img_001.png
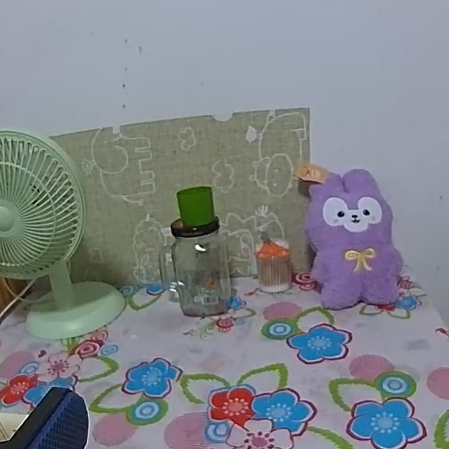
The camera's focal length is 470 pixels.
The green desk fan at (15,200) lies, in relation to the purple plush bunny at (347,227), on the left side of it in the image.
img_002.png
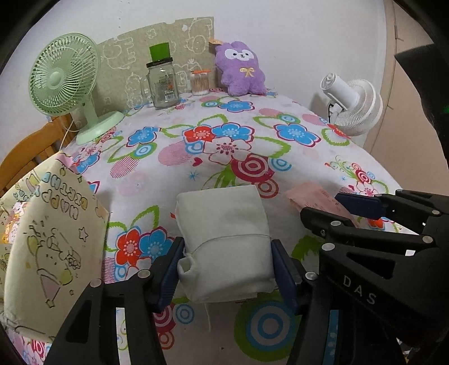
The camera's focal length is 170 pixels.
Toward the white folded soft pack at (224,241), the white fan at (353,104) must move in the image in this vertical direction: down.
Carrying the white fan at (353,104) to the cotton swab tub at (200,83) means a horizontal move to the left in the frame.
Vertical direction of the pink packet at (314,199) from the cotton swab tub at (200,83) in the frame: down
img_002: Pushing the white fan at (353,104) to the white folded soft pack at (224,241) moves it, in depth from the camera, closer
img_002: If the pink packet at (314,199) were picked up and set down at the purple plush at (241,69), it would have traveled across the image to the left.
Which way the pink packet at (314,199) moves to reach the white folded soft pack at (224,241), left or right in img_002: left.
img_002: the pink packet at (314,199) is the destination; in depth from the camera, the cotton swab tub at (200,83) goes closer
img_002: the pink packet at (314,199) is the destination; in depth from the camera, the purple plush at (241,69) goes closer
